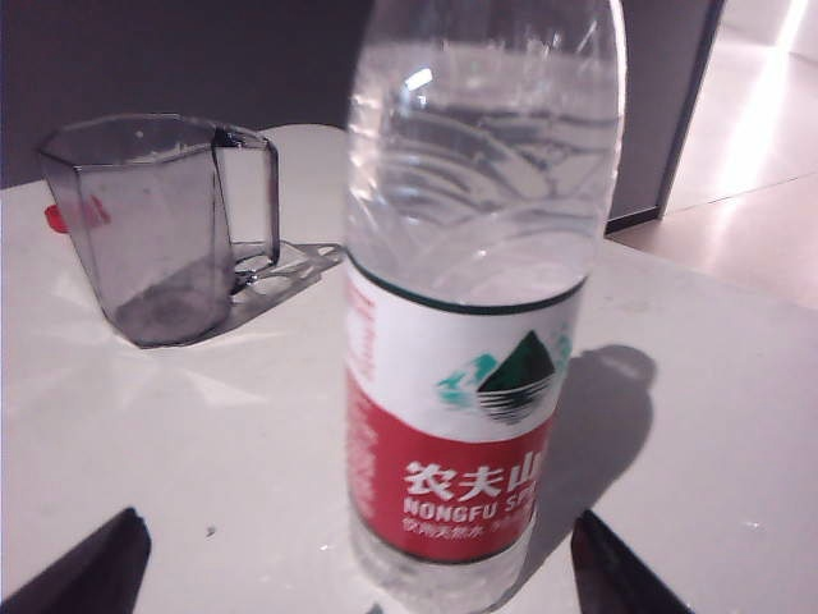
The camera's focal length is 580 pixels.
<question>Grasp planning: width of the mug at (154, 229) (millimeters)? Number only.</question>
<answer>107</answer>
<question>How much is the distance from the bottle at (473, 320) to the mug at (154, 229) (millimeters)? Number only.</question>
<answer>204</answer>
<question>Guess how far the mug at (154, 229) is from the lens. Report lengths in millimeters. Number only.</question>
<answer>275</answer>
